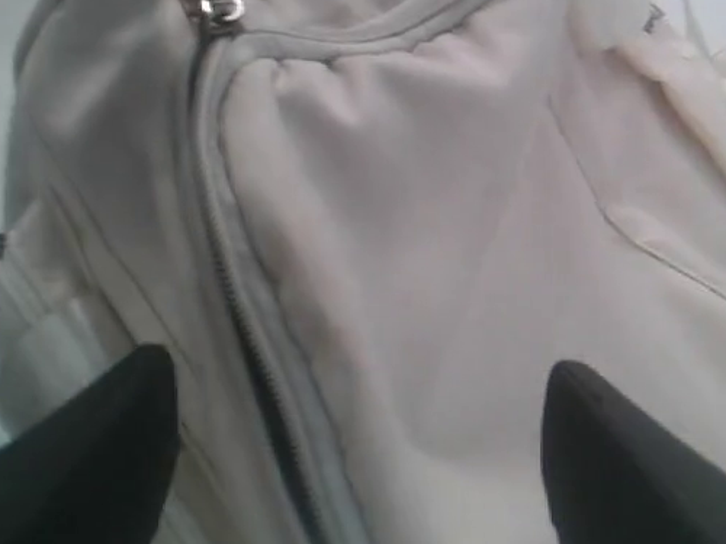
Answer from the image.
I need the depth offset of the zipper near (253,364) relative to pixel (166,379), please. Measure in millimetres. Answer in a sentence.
The distance from the camera to the zipper near (253,364) minus the distance to pixel (166,379) comes out to 64 millimeters.
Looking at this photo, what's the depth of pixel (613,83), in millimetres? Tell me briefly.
Looking through the camera, pixel (613,83) is about 349 millimeters away.
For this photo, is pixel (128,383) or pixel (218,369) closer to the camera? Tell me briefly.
Depth-wise, of pixel (128,383) and pixel (218,369), the nearer is pixel (128,383).
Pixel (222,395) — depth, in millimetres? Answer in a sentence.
From the viewpoint of this photo, pixel (222,395) is 177 millimeters away.
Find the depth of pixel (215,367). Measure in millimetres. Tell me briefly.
The depth of pixel (215,367) is 177 millimeters.
